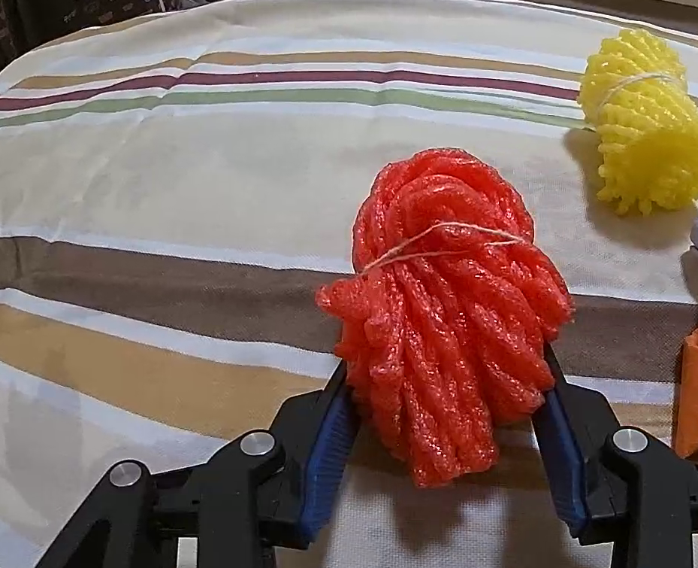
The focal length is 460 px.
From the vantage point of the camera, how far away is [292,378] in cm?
13.3

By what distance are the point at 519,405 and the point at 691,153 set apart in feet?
0.38

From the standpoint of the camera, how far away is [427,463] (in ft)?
0.28

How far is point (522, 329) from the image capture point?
0.09m

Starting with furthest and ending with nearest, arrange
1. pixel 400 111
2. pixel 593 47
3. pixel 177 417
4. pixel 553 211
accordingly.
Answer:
1. pixel 593 47
2. pixel 400 111
3. pixel 553 211
4. pixel 177 417

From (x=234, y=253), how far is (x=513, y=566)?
132mm

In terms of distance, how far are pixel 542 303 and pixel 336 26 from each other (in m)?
0.24

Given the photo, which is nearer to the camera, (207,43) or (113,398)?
(113,398)

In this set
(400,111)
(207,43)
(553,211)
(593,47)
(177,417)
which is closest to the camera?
(177,417)

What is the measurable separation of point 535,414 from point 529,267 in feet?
0.11

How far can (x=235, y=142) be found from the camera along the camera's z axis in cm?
19.8

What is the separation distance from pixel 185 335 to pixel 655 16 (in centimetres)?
35.9

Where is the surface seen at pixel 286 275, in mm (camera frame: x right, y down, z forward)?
(-21, -3, 154)

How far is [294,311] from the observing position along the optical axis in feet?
0.48

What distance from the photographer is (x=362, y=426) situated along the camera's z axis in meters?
0.12

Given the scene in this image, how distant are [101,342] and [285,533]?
112 mm

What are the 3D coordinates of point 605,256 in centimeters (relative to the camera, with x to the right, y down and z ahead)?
(8.8, -0.8, 14.1)

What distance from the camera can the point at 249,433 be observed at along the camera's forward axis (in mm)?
86

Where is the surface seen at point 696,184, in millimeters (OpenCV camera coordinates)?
(125, -35, 130)

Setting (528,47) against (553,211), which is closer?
(553,211)

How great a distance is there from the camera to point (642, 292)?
0.13 m

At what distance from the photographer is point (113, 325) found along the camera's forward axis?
0.496 feet

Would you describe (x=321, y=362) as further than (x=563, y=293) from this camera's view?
Yes
